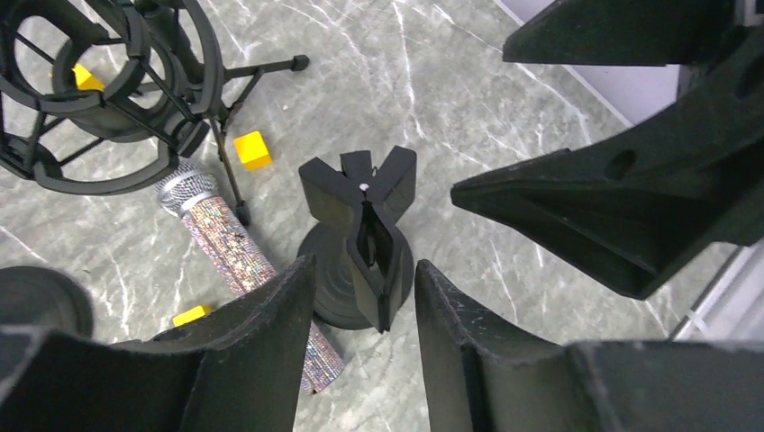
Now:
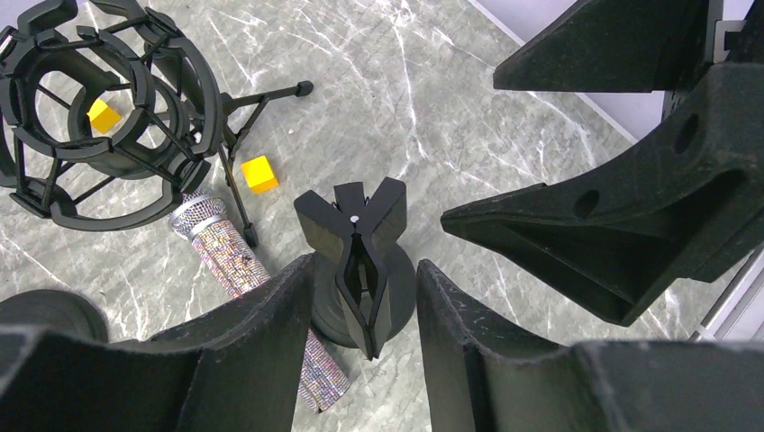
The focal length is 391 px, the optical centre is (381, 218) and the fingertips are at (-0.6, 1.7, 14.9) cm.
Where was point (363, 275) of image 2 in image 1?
[373, 247]
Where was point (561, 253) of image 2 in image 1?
[580, 223]
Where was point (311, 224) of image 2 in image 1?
[317, 192]
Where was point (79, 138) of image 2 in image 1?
[66, 90]
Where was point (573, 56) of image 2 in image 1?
[588, 25]
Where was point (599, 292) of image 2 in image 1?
[615, 265]
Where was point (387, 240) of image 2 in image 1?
[396, 212]
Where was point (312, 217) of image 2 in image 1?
[318, 184]
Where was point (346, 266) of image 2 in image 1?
[358, 233]
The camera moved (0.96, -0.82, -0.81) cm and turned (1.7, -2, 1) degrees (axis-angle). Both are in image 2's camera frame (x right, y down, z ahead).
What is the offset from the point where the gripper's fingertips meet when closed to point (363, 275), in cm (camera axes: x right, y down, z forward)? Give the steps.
Same point in image 1: (373, 247)
Lens distortion: small
Corrected for the turn = (373, 247) rotated by (-1.7, 2, -1) degrees = (387, 259)
Disparity in x = 387 − 363 = 24 px
Pixels from centre = 387 − 381 = 6 px
Depth = (focal length × move right − pixels from centre × move ahead) / disparity = (391 × 0.96 − 6 × (-0.81)) / 24 = (375.36 − (-4.86)) / 24 = 380.22 / 24 = 15.8 cm
Right of the camera = (x − centre x) × depth / focal length = (363 − 381) × 15.8 / 391 = -0.7 cm
Down from the camera = (y − centre y) × depth / focal length = (275 − 218) × 15.8 / 391 = 2.3 cm
Offset = (right, down, depth) − fingertips = (-0.7, 2.3, 15.8) − (-0.6, 1.7, 14.9) = (-0.1, 0.6, 0.9) cm
Is that point where the fingertips would close? maybe
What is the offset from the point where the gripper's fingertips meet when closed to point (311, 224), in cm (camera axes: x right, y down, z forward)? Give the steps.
Same point in image 1: (317, 192)
Lens distortion: small
Corrected for the turn = (317, 192) rotated by (-1.7, 2, -1) degrees = (331, 205)
Disparity in x = 331 − 311 = 20 px
Pixels from centre = 331 − 381 = -50 px
Depth = (focal length × move right − pixels from centre × move ahead) / disparity = (391 × 0.96 − (-50) × (-0.81)) / 20 = (375.36 − 40.5) / 20 = 334.86 / 20 = 16.7 cm
Right of the camera = (x − centre x) × depth / focal length = (311 − 381) × 16.7 / 391 = -3.0 cm
Down from the camera = (y − centre y) × depth / focal length = (224 − 218) × 16.7 / 391 = 0.3 cm
Offset = (right, down, depth) − fingertips = (-3.0, 0.3, 16.7) − (-0.6, 1.7, 14.9) = (-2.4, -1.4, 1.8) cm
Is that point where the fingertips would close? no
